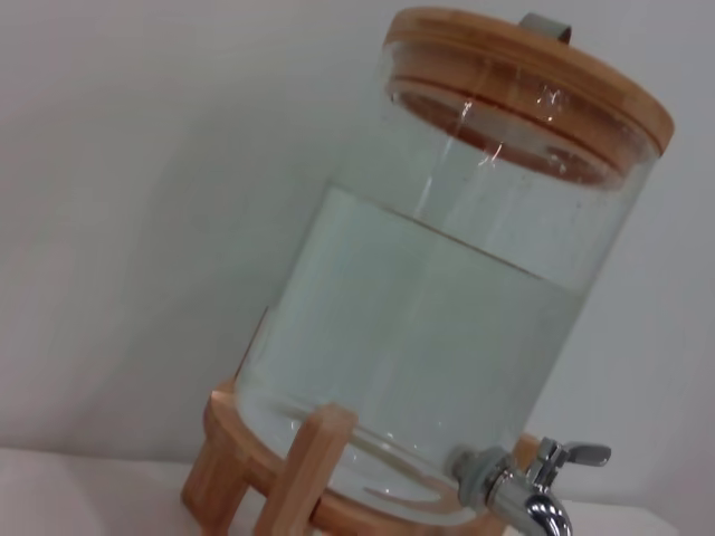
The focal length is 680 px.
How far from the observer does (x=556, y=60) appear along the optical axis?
10.41 inches

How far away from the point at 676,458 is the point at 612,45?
60.4 centimetres

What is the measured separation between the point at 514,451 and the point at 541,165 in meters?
0.152

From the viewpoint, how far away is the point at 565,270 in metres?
0.290

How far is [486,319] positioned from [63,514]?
25.1 centimetres

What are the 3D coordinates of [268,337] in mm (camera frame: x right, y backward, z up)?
(-40, -333, -33)

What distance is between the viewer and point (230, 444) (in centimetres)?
29.8

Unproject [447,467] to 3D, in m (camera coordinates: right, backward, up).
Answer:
(0.043, -0.303, -0.087)

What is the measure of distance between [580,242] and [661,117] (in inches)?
2.42

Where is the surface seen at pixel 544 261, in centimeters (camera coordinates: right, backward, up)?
(8.1, -28.5, 0.4)

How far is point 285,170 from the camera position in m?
0.430

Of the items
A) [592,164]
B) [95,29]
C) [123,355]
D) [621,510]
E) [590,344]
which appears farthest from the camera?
[621,510]

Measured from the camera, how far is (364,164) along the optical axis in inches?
11.84

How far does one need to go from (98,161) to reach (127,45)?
0.064 metres

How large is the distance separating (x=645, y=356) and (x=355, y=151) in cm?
56.6

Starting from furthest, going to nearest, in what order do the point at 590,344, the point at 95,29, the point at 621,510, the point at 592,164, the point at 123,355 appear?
1. the point at 621,510
2. the point at 590,344
3. the point at 123,355
4. the point at 95,29
5. the point at 592,164

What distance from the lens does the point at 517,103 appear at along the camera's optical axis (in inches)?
10.70

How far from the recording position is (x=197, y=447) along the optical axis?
1.577 ft

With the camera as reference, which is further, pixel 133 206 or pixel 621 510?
pixel 621 510

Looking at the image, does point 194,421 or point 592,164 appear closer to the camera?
point 592,164

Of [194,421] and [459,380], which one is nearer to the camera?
[459,380]

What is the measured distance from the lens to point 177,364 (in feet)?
1.465

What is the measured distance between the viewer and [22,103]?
34.7cm
